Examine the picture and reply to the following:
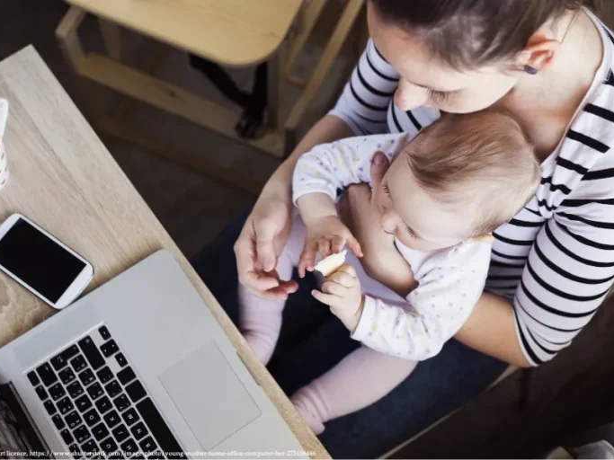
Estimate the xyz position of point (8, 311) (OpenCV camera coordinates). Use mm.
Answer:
(-384, 105, 765)

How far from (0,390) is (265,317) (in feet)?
1.34

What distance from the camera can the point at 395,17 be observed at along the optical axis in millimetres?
621

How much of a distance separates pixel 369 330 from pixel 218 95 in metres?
1.15

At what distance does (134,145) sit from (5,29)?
560 millimetres

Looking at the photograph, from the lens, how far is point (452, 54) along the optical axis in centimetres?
62

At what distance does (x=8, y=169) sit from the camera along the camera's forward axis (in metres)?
0.82

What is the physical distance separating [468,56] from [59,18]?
1.58 meters

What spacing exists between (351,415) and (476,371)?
220 mm

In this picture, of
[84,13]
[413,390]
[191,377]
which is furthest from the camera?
[84,13]

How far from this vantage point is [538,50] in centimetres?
63

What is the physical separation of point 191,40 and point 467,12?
65cm

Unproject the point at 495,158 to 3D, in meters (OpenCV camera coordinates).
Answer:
(0.22, -0.08, 0.73)

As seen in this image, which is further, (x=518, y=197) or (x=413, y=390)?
(x=413, y=390)

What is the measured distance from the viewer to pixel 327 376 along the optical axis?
3.20 feet

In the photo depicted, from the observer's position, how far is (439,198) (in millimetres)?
756

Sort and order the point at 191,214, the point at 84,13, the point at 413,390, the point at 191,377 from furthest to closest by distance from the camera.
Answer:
the point at 191,214 > the point at 84,13 > the point at 413,390 > the point at 191,377

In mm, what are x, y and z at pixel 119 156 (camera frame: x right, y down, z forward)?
(-539, -210, 1728)

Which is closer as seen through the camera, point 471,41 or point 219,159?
point 471,41

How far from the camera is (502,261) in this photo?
3.21 feet

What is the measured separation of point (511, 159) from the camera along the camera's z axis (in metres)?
0.73

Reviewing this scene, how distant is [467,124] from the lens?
751 millimetres

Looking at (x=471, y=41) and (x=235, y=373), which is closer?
(x=471, y=41)
